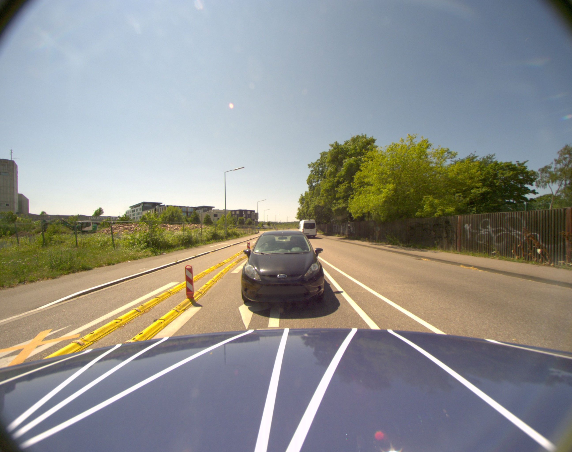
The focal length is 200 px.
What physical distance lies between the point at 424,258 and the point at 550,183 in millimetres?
68276

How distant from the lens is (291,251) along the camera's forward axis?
5.65 metres

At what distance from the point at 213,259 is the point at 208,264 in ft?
5.61

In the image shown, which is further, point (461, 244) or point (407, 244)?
point (407, 244)

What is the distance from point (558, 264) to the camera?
7085 millimetres

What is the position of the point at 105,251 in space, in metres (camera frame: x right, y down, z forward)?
(-11.00, 1.38, 12.18)

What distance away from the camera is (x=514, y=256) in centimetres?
839

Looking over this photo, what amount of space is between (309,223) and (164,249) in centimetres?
1725

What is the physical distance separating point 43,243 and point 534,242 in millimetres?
28266

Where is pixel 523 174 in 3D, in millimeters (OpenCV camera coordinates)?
(51123, -11520, 43462)

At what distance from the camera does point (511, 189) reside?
4248 cm

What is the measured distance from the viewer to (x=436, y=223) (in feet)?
40.7

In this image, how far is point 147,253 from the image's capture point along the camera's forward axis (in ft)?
36.1

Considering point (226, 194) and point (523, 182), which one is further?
point (523, 182)

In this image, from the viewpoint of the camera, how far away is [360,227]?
22542 millimetres

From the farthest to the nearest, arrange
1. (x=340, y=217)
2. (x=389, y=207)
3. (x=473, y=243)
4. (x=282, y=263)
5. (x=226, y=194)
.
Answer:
1. (x=340, y=217)
2. (x=226, y=194)
3. (x=389, y=207)
4. (x=473, y=243)
5. (x=282, y=263)

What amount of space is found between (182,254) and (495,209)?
203 ft

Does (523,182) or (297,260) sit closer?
(297,260)

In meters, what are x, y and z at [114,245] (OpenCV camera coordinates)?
(-10.81, 1.07, 12.59)

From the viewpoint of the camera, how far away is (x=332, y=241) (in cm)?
2248

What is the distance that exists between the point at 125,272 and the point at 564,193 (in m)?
78.5

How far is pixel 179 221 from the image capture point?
64.0 meters

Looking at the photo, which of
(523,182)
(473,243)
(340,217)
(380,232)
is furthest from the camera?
(523,182)
